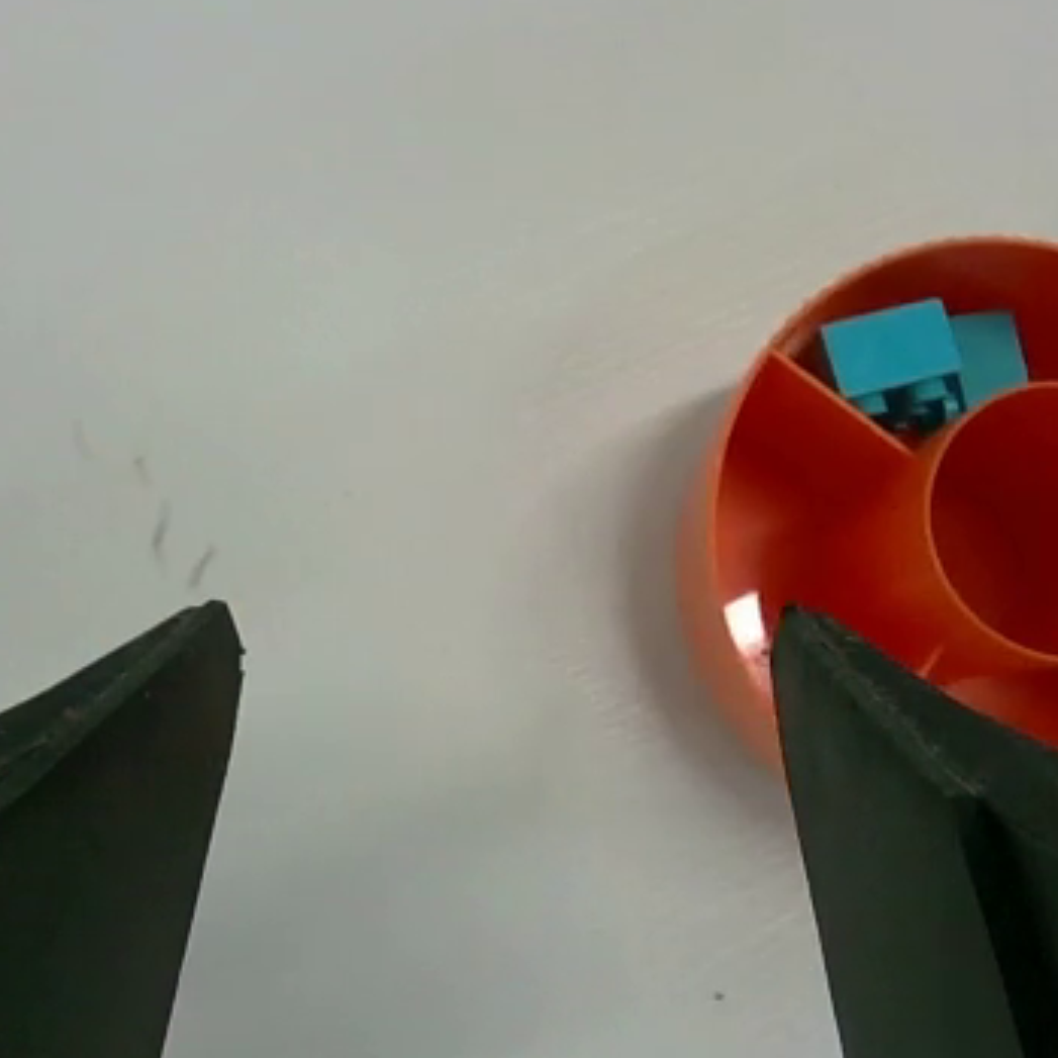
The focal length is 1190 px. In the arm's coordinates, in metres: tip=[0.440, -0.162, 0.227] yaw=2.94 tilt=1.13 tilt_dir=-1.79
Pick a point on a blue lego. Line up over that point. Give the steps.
Blue lego: pixel (895, 362)
Going straight down, the gripper lands at: (513, 733)
Gap right in the image ≈ 0.094 m
Gap up in the image ≈ 0.083 m
Image right, in the arm's axes = (cos(yaw), sin(yaw)) = (cos(2.94), sin(2.94)) = (-0.980, 0.200)
Image up, in the arm's axes = (-sin(yaw), cos(yaw)) = (-0.200, -0.980)
Move = gap right × image right + gap up × image up = 0.094 × (-0.980, 0.200) + 0.083 × (-0.200, -0.980) = (-0.109, -0.063) m
New position = tip + move = (0.440, -0.162) + (-0.109, -0.063) = (0.331, -0.225) m
Distance to move = √((-0.109)² + (-0.063)²) = 0.126 m
Lined up already (within 0.02 m)? 0.126 ≥ 0.02, so no
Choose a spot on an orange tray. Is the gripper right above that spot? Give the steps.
Orange tray: pixel (1017, 553)
Going straight down, the gripper lands at: (513, 733)
Gap right in the image ≈ 0.145 m
Gap up in the image ≈ 0.047 m
Image right, in the arm's axes = (cos(yaw), sin(yaw)) = (cos(2.94), sin(2.94)) = (-0.980, 0.200)
Image up, in the arm's axes = (-sin(yaw), cos(yaw)) = (-0.200, -0.980)
Move = gap right × image right + gap up × image up = 0.145 × (-0.980, 0.200) + 0.047 × (-0.200, -0.980) = (-0.151, -0.017) m
New position = tip + move = (0.440, -0.162) + (-0.151, -0.017) = (0.289, -0.179) m
Distance to move = √((-0.151)² + (-0.017)²) = 0.152 m
Lined up (within 0.02 m)? 0.152 ≥ 0.02, so no
